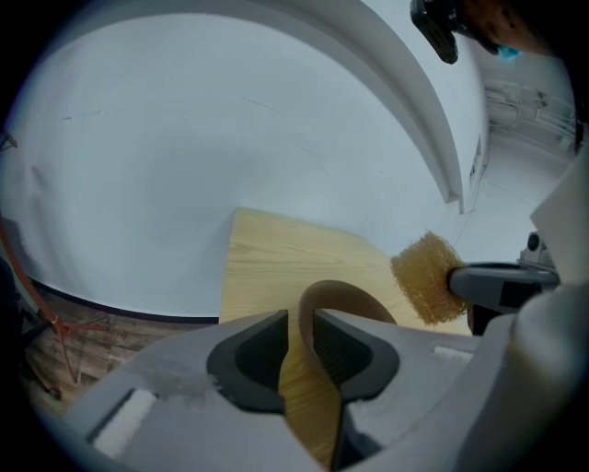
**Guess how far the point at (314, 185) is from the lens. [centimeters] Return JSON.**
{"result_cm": 48.0}

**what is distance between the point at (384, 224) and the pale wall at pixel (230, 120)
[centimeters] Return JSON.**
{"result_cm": 85.8}

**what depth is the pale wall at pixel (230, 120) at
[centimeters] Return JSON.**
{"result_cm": 28.6}

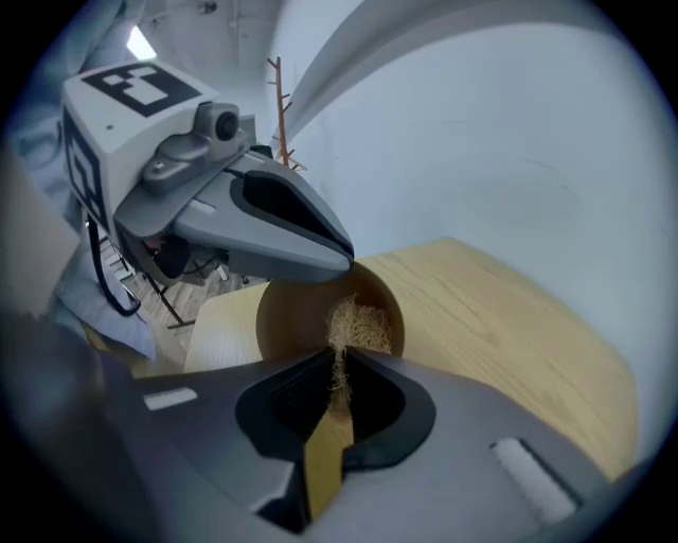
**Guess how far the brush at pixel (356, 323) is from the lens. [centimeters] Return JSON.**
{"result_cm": 12.3}

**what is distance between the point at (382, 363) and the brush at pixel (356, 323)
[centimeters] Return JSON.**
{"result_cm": 4.6}

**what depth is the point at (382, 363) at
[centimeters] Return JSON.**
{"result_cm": 8.0}

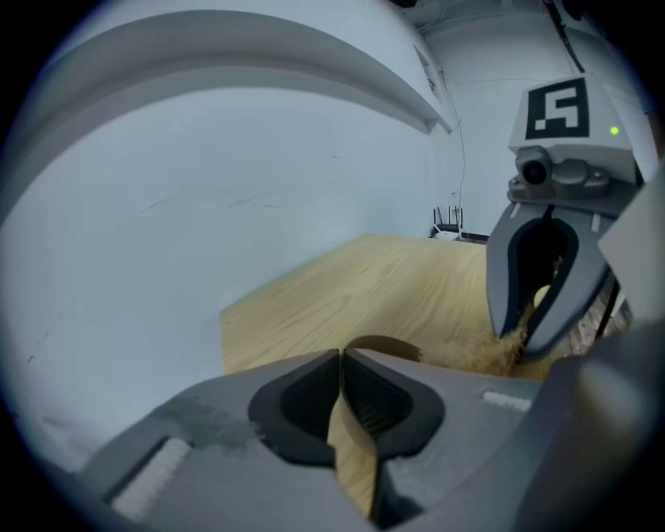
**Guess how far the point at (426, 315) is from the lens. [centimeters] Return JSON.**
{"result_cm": 21.3}

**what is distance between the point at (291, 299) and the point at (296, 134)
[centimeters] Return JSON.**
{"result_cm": 49.3}

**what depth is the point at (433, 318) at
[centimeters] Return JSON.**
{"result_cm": 20.3}

